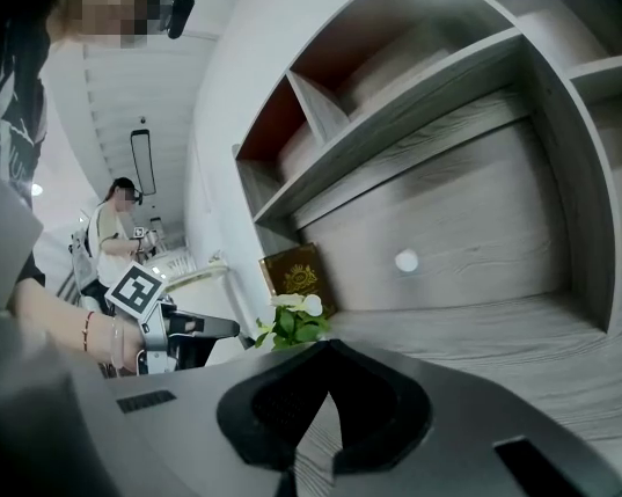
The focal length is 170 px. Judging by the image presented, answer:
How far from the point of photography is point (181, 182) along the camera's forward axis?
247.2 centimetres

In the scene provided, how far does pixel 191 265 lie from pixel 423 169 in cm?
434.6

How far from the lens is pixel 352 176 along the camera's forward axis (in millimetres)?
353

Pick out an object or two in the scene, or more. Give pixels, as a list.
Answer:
- flowers (292, 318)

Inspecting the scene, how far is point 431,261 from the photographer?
0.291m

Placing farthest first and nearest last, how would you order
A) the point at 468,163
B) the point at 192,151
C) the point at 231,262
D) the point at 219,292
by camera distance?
1. the point at 192,151
2. the point at 231,262
3. the point at 219,292
4. the point at 468,163

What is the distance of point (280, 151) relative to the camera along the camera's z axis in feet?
1.745

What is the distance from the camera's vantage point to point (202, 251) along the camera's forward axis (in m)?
2.196

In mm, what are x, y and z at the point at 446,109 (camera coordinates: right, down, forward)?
(200, -217, 181)

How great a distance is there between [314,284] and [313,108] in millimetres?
411

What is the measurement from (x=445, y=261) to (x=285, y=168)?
51.1 centimetres

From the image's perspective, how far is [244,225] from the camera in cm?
90.3

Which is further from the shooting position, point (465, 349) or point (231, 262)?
point (231, 262)

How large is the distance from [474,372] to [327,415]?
186mm

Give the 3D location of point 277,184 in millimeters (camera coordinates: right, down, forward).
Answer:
(-114, -212, 567)

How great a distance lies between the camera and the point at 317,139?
0.254 meters

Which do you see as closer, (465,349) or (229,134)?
(465,349)

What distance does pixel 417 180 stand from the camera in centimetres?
27.4
